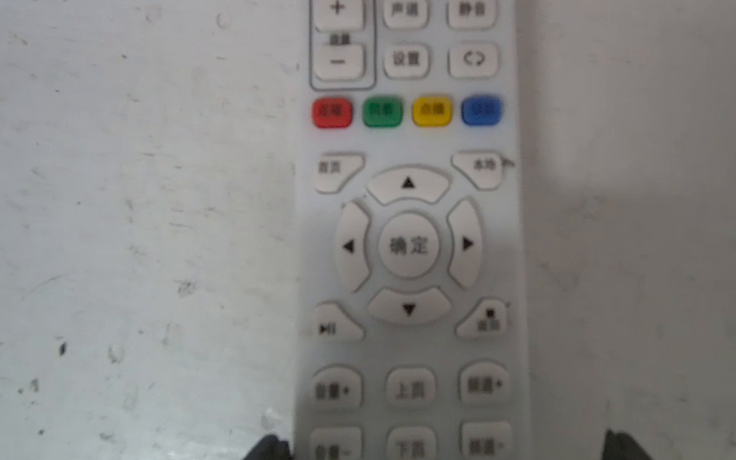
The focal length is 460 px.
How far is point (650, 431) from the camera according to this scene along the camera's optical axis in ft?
0.346

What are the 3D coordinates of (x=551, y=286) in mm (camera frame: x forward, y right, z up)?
(109, 46, -13)

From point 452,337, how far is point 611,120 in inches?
2.55

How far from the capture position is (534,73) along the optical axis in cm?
10.8

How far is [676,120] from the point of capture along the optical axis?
103 millimetres

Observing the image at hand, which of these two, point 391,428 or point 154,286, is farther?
point 154,286

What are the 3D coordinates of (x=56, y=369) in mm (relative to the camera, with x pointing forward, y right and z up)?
(125, -71, -30)

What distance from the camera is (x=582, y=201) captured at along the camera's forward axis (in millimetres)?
107

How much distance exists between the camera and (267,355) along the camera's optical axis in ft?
0.389

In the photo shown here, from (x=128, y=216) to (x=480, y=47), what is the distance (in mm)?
91

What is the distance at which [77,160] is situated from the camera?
0.406ft

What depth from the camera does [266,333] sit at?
0.119 metres

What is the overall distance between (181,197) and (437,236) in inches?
2.55

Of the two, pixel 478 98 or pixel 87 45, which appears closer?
pixel 478 98

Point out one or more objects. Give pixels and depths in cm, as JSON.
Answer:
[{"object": "remote control", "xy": [409, 246], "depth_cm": 9.3}]

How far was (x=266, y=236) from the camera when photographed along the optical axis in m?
0.118
